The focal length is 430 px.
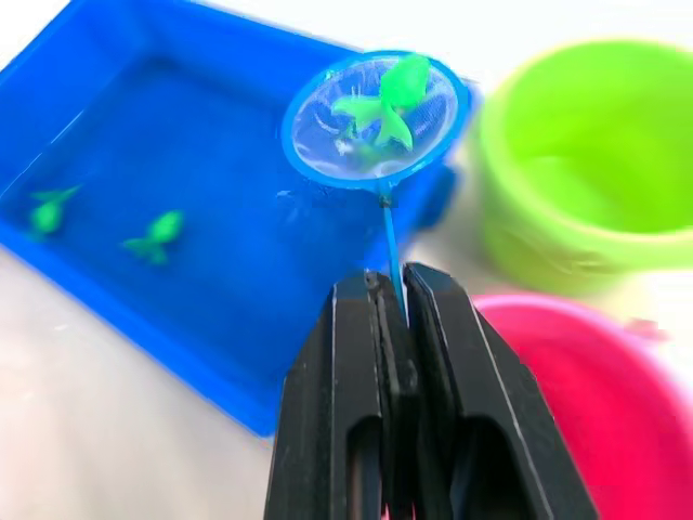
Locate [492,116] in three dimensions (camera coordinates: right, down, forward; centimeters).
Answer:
(6.6, -6.3, 19.0)

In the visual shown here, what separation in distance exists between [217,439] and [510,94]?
9.30 inches

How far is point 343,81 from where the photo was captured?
0.180 m

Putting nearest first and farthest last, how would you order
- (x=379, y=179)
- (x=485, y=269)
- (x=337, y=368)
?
(x=337, y=368), (x=379, y=179), (x=485, y=269)

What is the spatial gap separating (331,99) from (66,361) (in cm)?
24.1

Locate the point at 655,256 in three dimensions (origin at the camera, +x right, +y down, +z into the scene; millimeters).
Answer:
(118, 0, 160)

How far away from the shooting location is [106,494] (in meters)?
0.241

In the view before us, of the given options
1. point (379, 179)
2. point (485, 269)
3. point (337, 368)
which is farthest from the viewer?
point (485, 269)

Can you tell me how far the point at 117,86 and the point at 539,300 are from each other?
0.333 metres

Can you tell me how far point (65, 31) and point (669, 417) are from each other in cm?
39.5

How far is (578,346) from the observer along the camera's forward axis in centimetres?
16.5

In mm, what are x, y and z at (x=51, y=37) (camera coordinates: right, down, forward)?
(-198, -147, 282)

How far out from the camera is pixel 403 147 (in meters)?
0.162

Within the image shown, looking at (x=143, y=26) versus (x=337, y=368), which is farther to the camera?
(x=143, y=26)

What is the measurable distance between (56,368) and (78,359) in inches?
0.64

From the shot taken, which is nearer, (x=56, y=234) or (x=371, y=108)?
(x=371, y=108)

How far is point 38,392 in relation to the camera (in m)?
0.271

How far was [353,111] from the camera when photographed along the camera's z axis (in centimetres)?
17.3

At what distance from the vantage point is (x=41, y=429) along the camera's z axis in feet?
0.858

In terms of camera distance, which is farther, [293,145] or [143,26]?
[143,26]

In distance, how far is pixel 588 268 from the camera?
190 millimetres

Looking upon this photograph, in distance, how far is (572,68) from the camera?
0.647 feet
